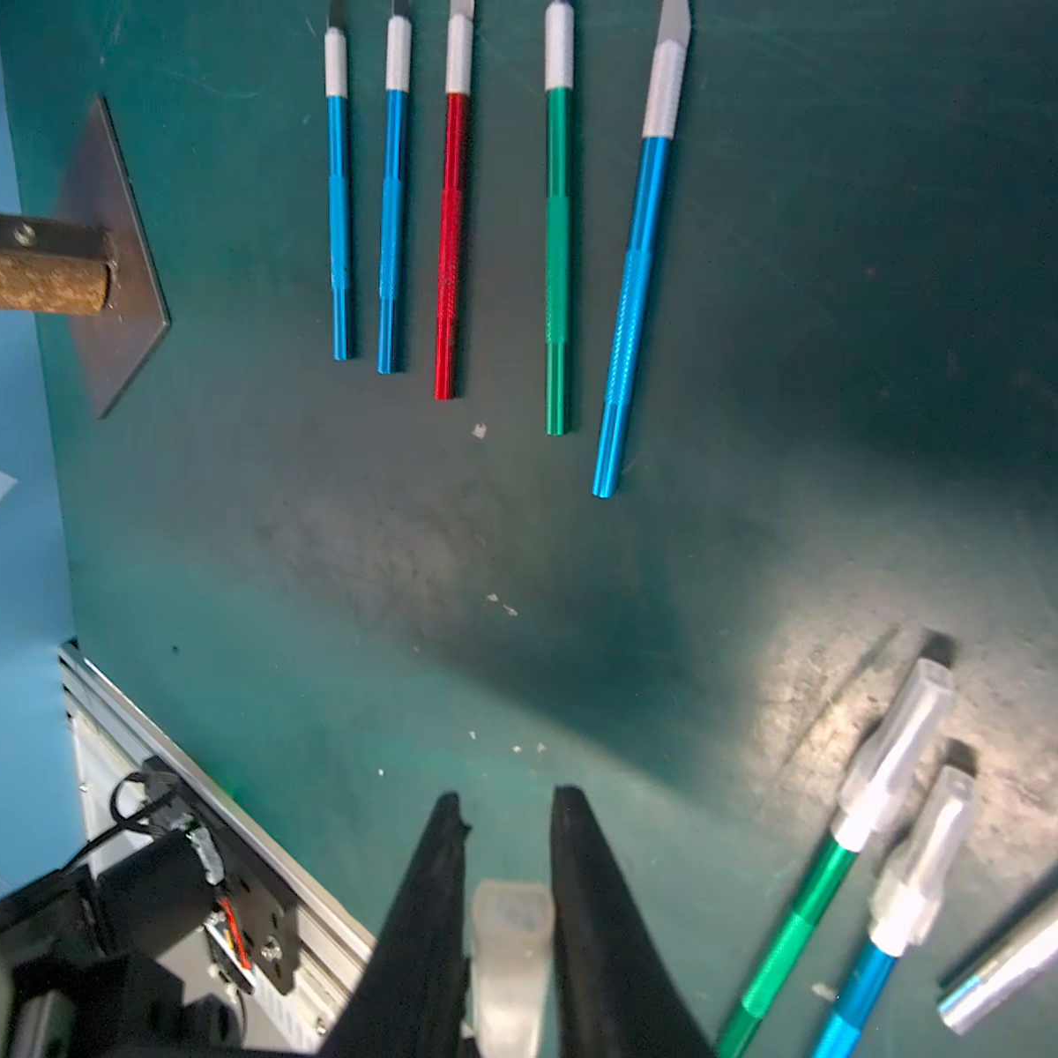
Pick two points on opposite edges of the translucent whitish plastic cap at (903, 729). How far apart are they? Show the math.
Actual span: about 5.1 cm
Endpoints: (844, 847), (937, 663)
Apparent span = sqrt((937 - 844)^2 + (847 - 663)^2) = 206 px
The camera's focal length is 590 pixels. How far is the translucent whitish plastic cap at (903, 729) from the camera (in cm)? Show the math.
Distance from the camera = focal length * actual span / apparent span = 590 * 5.1 / 206 = 14.6 cm
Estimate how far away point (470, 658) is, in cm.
23.3
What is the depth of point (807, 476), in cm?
15.0
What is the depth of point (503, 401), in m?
0.205
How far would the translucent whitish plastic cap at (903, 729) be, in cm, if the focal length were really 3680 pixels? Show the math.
Distance from the camera = focal length * actual span / apparent span = 3680 * 5.1 / 206 = 91.1 cm
